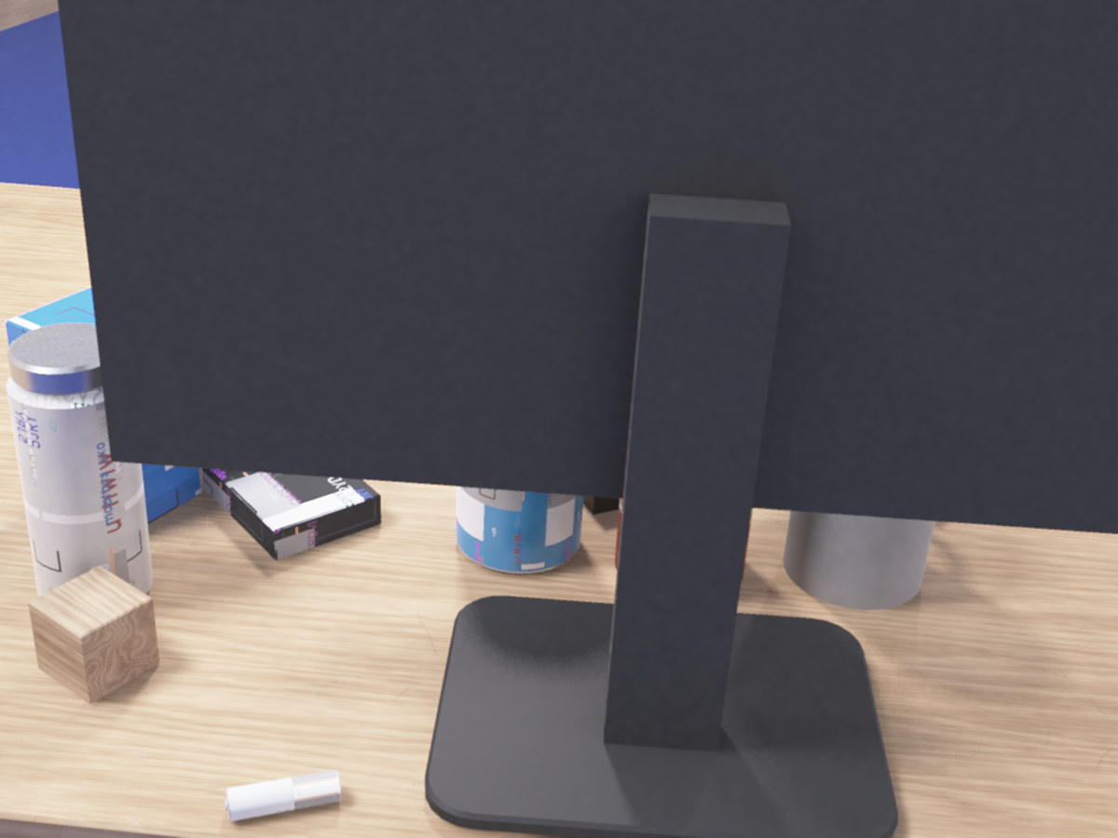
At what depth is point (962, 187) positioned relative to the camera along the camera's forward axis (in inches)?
22.66

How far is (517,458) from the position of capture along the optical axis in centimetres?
64.8

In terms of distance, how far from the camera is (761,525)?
88.6cm

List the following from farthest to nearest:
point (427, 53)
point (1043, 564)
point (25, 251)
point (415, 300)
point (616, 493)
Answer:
point (25, 251)
point (1043, 564)
point (616, 493)
point (415, 300)
point (427, 53)

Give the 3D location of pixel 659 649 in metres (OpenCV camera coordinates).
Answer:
(0.046, 0.106, 0.662)

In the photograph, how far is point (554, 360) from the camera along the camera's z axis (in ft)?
2.043

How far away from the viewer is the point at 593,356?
621 millimetres

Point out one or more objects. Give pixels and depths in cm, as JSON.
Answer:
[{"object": "jar", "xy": [73, 463], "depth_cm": 71.7}, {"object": "cube", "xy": [94, 633], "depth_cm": 69.6}]

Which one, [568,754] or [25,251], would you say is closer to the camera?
[568,754]

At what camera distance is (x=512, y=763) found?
0.677 m

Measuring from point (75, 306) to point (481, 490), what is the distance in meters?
0.254

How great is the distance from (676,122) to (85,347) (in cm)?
32.9

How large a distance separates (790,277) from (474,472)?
0.549 feet

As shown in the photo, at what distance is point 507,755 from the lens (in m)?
0.681

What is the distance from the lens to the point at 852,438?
0.634 m

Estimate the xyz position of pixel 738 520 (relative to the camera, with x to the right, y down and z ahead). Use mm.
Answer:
(78, 44, 626)

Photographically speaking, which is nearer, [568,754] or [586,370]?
[586,370]

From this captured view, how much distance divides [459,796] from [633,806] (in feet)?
0.261
